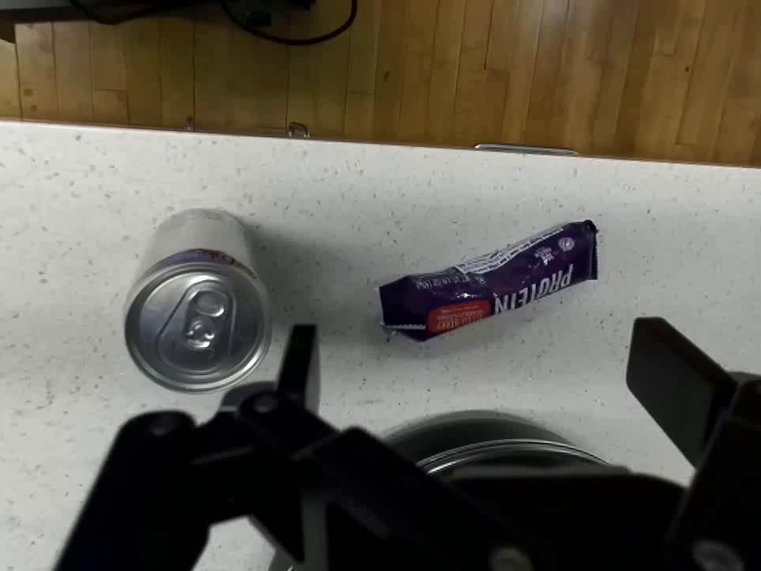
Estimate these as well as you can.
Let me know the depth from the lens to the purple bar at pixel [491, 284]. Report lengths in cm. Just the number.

34.2

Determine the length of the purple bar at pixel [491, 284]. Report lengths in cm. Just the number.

14.0

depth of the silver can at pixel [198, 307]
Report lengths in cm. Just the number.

21.8

